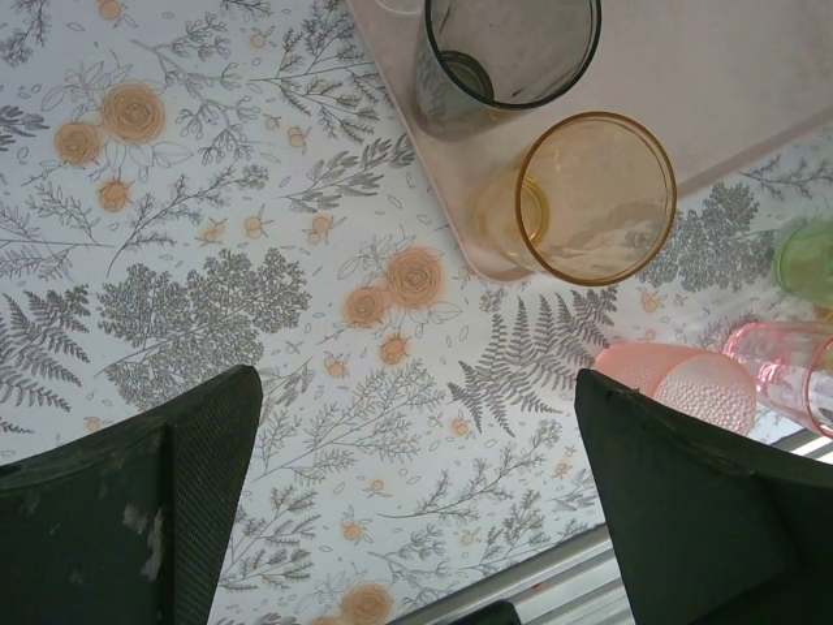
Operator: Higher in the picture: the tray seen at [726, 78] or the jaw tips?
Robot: the tray seen at [726, 78]
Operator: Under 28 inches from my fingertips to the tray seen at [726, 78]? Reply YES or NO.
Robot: YES
